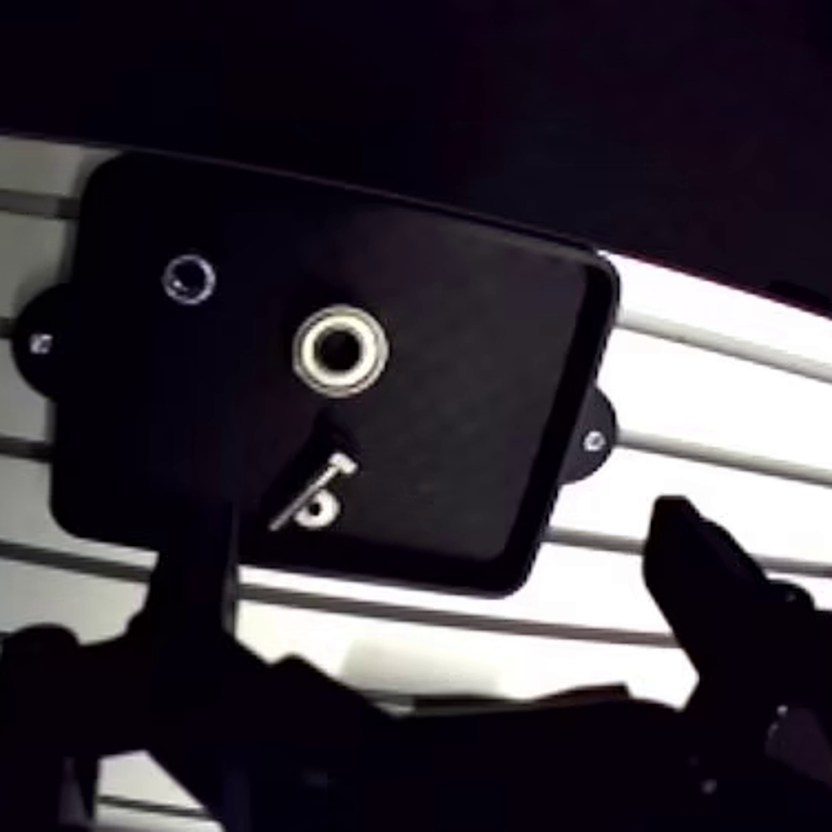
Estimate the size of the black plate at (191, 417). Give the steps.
Physical size: about 21.9 cm
Edges: (18, 327), (573, 426)
Size in the image = sqrt((573 - 18)^2 + (426 - 327)^2) = 564 px
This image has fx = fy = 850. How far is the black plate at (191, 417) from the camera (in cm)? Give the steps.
Distance from the camera = focal length * physical size / size in the image = 850 * 21.9 / 564 = 33.0 cm
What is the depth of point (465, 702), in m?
0.39
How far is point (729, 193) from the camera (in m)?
1.24
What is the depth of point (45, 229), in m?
0.30
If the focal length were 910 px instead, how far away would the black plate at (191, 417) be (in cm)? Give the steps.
Distance from the camera = focal length * physical size / size in the image = 910 * 21.9 / 564 = 35.3 cm
